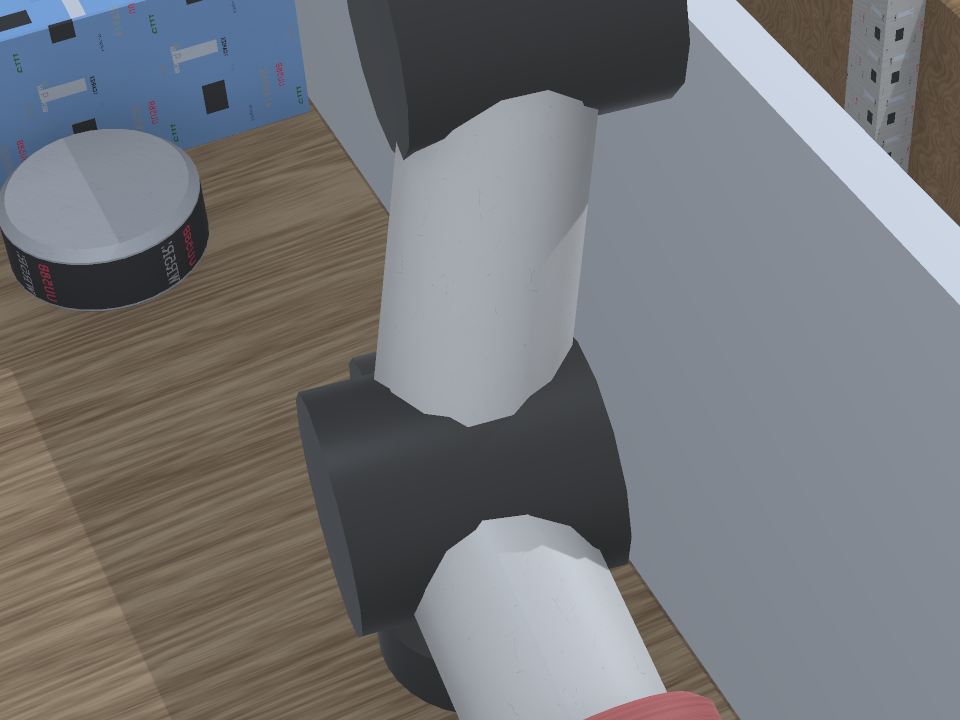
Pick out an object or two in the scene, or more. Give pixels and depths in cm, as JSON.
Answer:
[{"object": "can", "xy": [103, 220], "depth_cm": 88.8}]

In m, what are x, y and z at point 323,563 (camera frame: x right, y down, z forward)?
(-0.058, 0.075, 0.798)

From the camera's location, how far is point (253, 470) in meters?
0.83

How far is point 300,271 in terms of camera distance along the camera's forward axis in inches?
35.87

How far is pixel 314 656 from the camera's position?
0.77 metres

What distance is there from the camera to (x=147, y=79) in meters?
0.94

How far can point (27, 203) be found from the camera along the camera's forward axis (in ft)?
2.95

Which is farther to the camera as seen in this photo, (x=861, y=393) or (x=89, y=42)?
(x=89, y=42)

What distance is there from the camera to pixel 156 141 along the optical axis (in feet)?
3.02

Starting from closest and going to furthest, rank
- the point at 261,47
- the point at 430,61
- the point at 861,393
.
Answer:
1. the point at 430,61
2. the point at 861,393
3. the point at 261,47

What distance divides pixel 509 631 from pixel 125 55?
51.4 centimetres

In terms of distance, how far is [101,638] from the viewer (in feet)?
2.55

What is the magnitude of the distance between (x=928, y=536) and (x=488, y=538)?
0.29 metres

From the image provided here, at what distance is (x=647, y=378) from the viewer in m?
0.93

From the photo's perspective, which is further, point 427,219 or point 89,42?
point 89,42

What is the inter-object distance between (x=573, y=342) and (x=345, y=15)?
0.70 meters

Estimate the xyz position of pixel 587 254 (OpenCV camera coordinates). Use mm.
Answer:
(47, -46, 948)

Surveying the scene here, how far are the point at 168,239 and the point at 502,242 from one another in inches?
16.87
